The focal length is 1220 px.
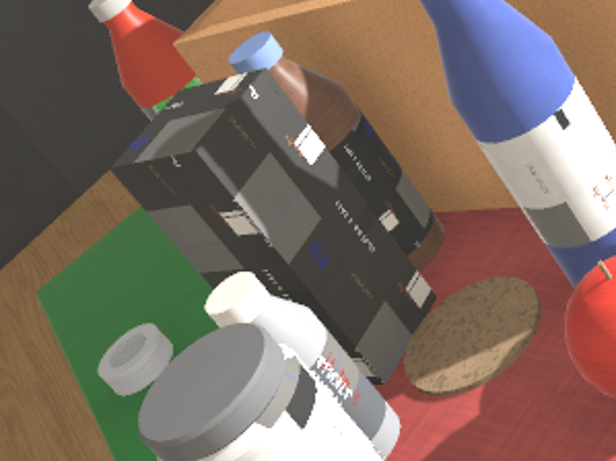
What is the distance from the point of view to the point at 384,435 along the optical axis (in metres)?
0.659

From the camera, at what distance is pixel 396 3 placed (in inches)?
27.19

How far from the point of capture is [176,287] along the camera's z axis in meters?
0.975

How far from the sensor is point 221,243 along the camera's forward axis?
0.686 meters

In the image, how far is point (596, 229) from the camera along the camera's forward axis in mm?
620

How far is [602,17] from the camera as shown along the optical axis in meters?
0.610

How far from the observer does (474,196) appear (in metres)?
0.786

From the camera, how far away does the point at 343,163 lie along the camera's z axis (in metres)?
0.739

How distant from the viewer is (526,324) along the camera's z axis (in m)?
0.667
